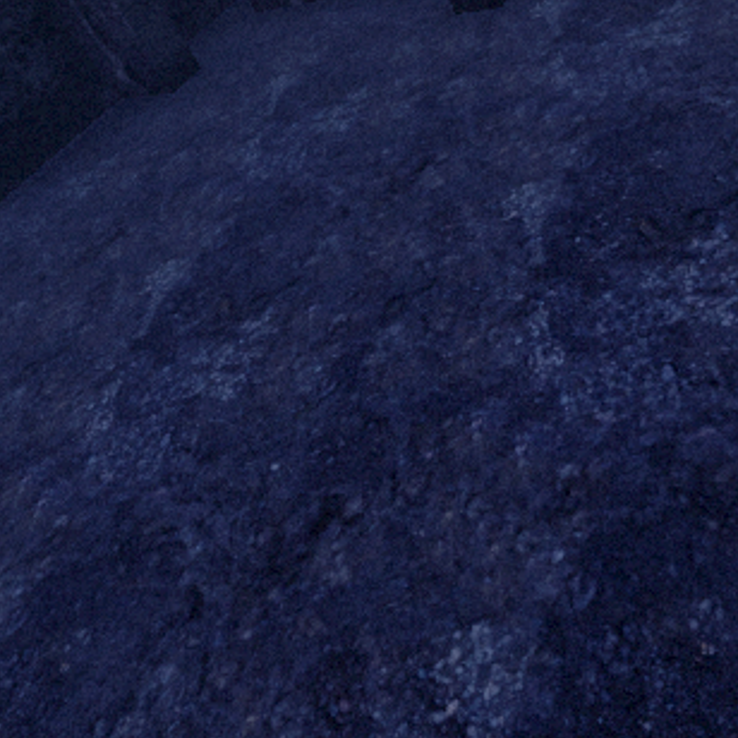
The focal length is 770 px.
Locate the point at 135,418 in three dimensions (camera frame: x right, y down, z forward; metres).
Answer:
(-1.59, 0.29, 5.84)

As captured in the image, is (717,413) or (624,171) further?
(624,171)

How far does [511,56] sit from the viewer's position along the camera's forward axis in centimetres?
712

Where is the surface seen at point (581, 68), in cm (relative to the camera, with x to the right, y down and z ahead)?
(191, -272, 642)

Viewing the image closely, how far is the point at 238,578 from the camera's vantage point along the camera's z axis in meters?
4.47

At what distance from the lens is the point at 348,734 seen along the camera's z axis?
362 centimetres

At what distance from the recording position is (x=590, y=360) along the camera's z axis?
429cm

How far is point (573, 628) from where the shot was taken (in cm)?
341

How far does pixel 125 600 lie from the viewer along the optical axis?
4.74 metres

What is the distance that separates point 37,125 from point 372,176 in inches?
221

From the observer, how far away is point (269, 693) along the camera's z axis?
3.94 metres

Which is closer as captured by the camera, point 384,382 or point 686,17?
point 384,382

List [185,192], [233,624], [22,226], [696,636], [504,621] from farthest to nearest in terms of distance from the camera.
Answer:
[22,226] → [185,192] → [233,624] → [504,621] → [696,636]

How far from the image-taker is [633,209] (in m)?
4.93

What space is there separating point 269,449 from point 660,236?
281 cm

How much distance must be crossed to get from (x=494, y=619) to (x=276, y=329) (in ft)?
9.49

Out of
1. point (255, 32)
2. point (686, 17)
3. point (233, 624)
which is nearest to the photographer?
point (233, 624)

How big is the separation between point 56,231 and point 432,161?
4.43 meters

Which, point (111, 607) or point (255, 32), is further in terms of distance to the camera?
point (255, 32)

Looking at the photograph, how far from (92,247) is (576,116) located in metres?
4.93

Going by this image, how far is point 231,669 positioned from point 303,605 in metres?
0.43

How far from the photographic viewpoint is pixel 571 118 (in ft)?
19.6

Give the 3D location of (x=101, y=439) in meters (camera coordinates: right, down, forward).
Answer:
(-1.80, 0.44, 5.84)
